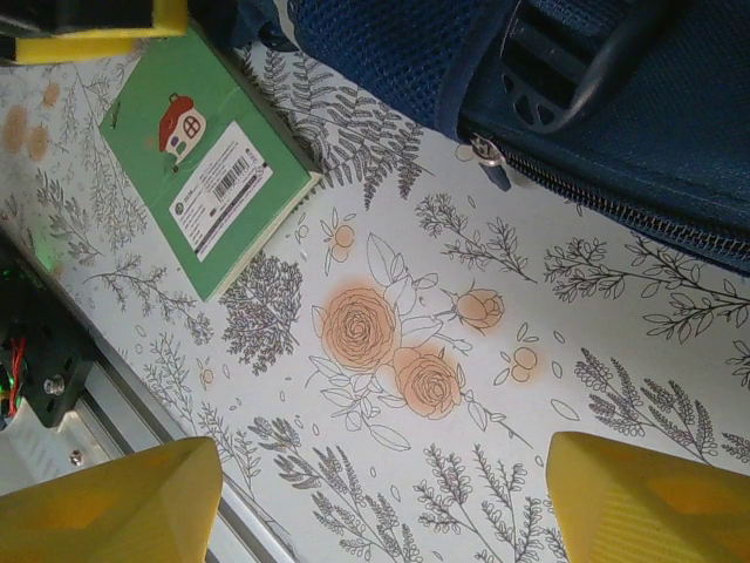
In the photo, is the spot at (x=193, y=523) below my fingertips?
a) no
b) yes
b)
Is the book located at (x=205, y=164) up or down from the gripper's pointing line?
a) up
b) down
a)
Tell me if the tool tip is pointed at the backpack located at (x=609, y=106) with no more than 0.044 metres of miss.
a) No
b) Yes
a)
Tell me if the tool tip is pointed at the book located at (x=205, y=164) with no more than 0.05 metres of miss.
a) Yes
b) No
b)
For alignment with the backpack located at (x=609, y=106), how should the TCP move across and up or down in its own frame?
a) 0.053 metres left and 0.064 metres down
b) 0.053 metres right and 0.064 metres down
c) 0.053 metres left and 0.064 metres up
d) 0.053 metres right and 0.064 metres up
d)
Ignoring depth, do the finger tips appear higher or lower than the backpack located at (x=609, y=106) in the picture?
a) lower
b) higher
a)
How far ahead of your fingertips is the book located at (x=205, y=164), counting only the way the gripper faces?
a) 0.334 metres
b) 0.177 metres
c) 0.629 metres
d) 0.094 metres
b)
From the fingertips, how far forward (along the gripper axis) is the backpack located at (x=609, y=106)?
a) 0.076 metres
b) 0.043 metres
b)
